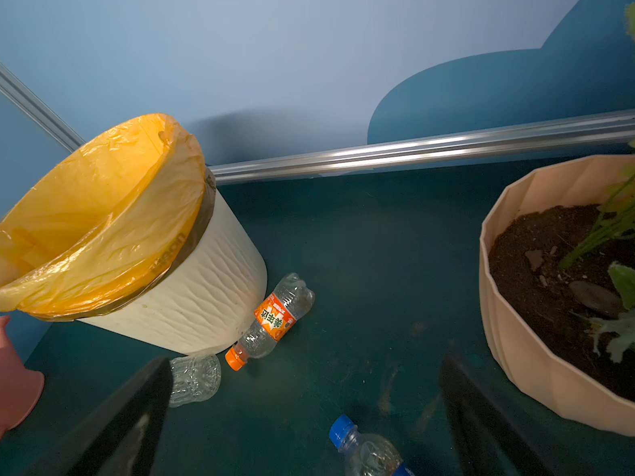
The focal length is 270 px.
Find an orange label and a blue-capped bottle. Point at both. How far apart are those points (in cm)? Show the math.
Orange label: pixel (276, 320), depth ≈ 40.4 cm
Blue-capped bottle: pixel (370, 454), depth ≈ 28.0 cm
Gap across the image ≈ 13.5 cm
Depth gap = 40.4 − 28.0 = 12.4 cm
Straight-line distance = √(gap across the image² + depth gap²) = √(13.5² + 12.4²) = 18.3 cm
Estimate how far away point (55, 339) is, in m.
0.63
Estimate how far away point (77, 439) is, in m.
0.06
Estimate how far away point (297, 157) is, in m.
0.57
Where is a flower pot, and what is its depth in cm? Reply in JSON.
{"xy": [567, 184], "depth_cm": 26.7}
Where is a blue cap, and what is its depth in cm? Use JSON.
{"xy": [343, 424], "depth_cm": 31.2}
